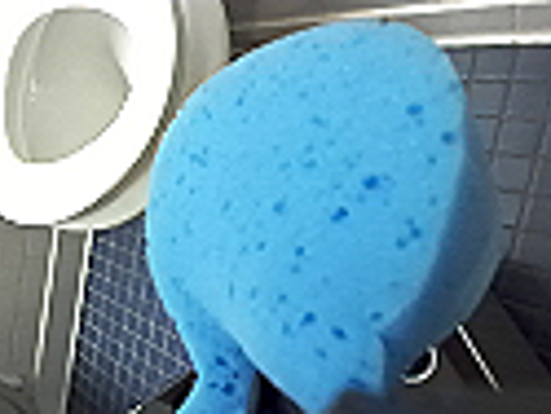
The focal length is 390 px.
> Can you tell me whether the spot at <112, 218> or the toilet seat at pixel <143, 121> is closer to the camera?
That would be the toilet seat at pixel <143, 121>.
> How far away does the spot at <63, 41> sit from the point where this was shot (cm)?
It's roughly 57.7 cm from the lens.
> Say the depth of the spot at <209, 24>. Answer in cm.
I'd say 36.6 cm.
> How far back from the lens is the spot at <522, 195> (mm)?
Around 583 mm.
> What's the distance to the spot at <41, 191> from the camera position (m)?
It's 0.461 m away.
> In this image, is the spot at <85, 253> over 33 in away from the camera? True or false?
true
